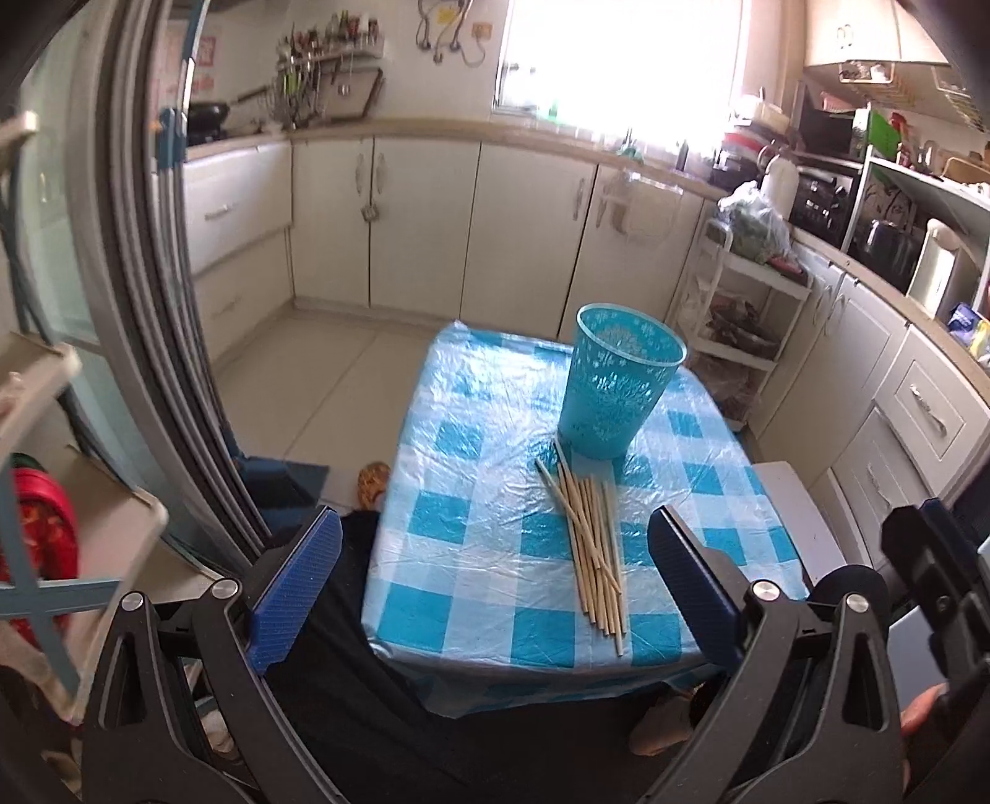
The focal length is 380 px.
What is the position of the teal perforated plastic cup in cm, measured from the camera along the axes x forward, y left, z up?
(39.1, -13.6, 1.2)
